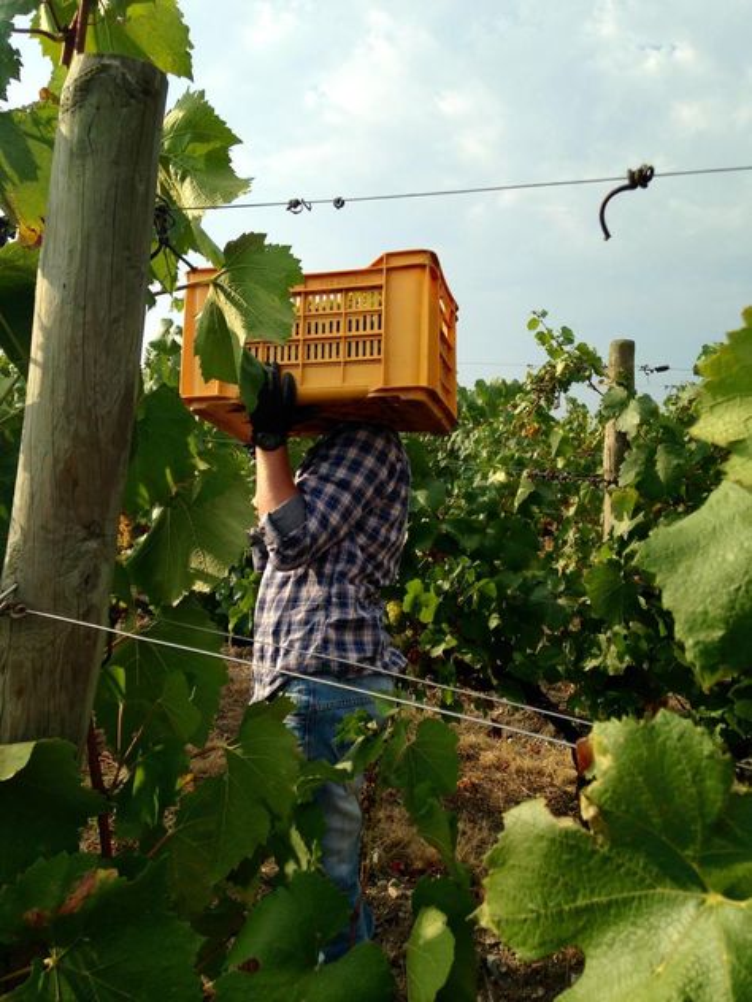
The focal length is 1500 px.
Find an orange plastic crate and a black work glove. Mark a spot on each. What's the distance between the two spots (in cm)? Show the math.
Orange plastic crate: pixel (349, 349), depth ≈ 288.9 cm
Black work glove: pixel (273, 409), depth ≈ 291.5 cm
Difference across the image ≈ 18.8 cm
Depth difference = 291.5 - 288.9 = 2.6 cm
Distance = √(difference across the image² + depth difference²) = √(18.8² + 2.6²) = 19.0 cm
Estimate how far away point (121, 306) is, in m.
1.985
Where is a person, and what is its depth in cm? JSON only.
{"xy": [327, 600], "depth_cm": 298.9}
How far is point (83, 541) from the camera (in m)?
1.975
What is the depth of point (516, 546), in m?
4.434
